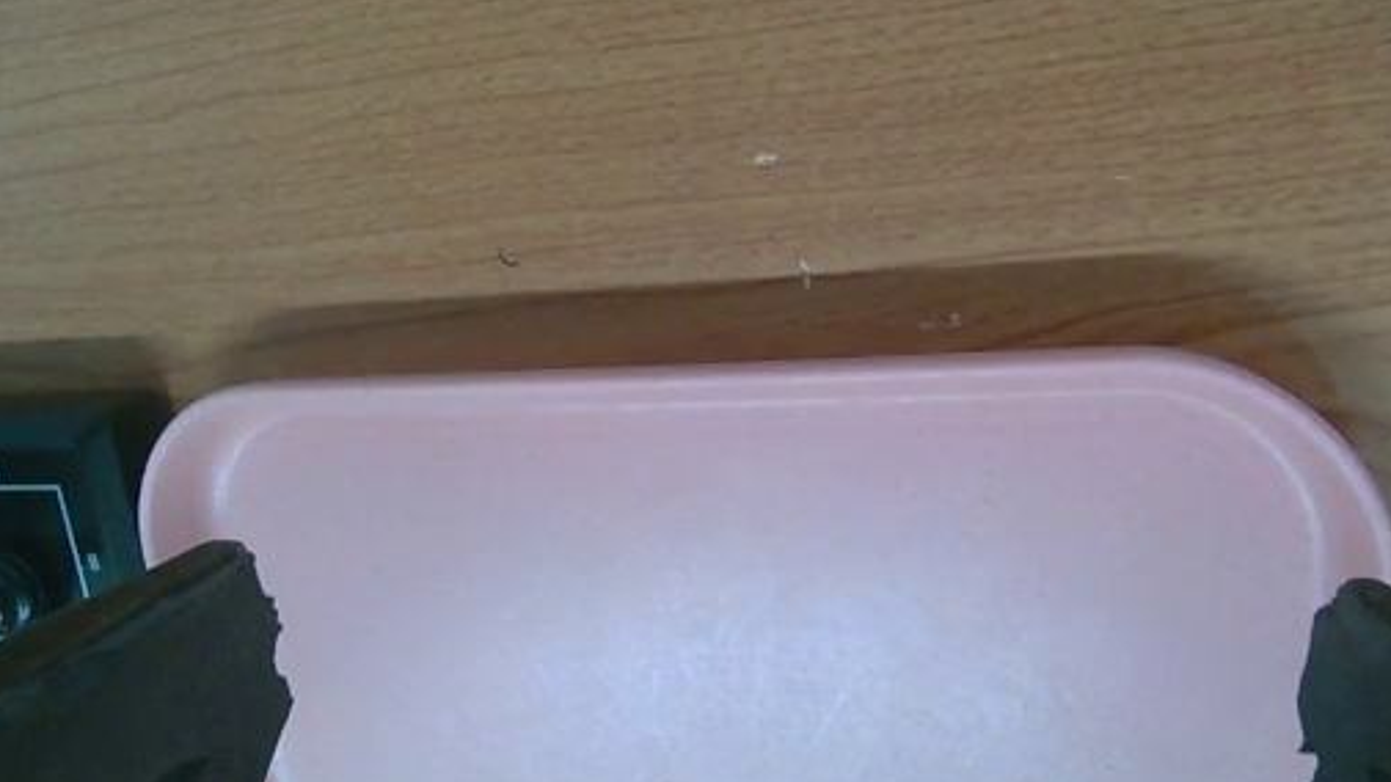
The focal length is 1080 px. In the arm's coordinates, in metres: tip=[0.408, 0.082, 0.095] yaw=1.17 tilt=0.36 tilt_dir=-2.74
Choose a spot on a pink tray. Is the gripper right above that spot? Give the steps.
Pink tray: at (731, 411)
Where the gripper would land: (926, 377)
Offset right in the picture: about -0.034 m
Offset up in the picture: about -0.012 m
Picture right, in the arm's axes = (cos(yaw), sin(yaw)) = (cos(1.17), sin(1.17)) = (0.390, 0.921)
Picture up, in the arm's axes = (-sin(yaw), cos(yaw)) = (-0.921, 0.390)
Move = offset right * picture right + offset up * picture up = -0.034 * (0.390, 0.921) + (-0.012) * (-0.921, 0.390) = (-0.002, -0.036) m
New position = tip + move = (0.408, 0.082) + (-0.002, -0.036) = (0.406, 0.046) m
Length of the move = sqrt((-0.002)^2 + (-0.036)^2) = 0.036 m
Lined up (within 0.02 m)? 0.036 >= 0.02, so no
